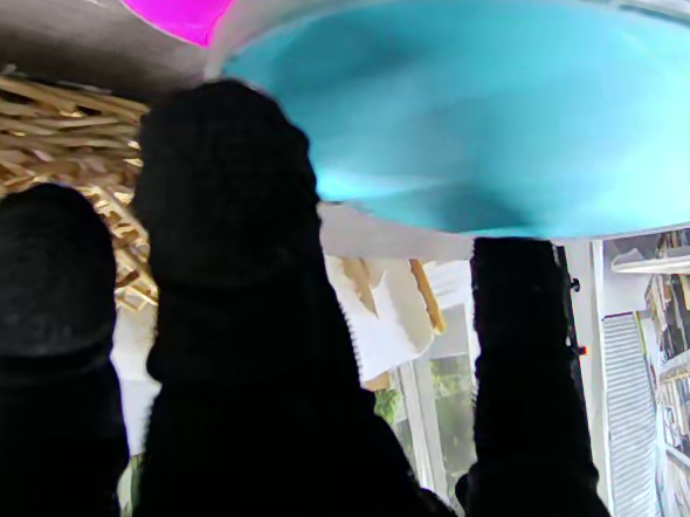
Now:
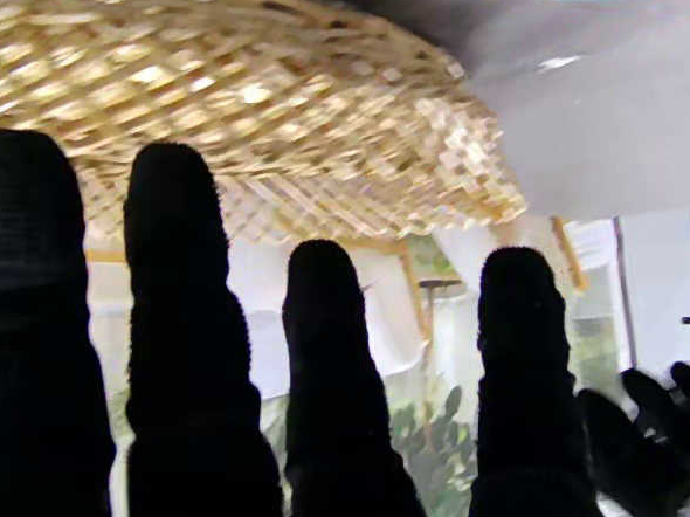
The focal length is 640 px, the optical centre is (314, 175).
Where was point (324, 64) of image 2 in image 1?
[48, 163]
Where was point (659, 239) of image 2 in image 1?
hidden
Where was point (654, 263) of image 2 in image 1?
hidden
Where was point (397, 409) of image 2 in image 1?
hidden
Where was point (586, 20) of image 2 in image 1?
hidden
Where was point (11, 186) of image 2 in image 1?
on the gripper
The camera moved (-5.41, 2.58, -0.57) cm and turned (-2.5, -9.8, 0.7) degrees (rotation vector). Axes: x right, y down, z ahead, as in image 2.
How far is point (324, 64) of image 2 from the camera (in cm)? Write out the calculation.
Match in image 1: (48, 163)
Lens distortion: small
Corrected for the turn = (48, 163) rotated by (2.5, 9.8, -0.7) degrees = (168, 139)
Disparity in x = 168 - 324 = -156 px
Pixels from centre = 168 - 314 = -146 px
Depth = (focal length * move right - pixels from centre * move ahead) / disparity = (640 * (-5.41) - (-146) * (-0.57)) / (-156) = (-3462.4 - 83.22) / (-156) = -3545.62 / (-156) = 22.7 cm
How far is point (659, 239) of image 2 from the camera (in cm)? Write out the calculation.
Match in image 1: hidden, so can't triangulate
Depth by eye: about 174.5 cm
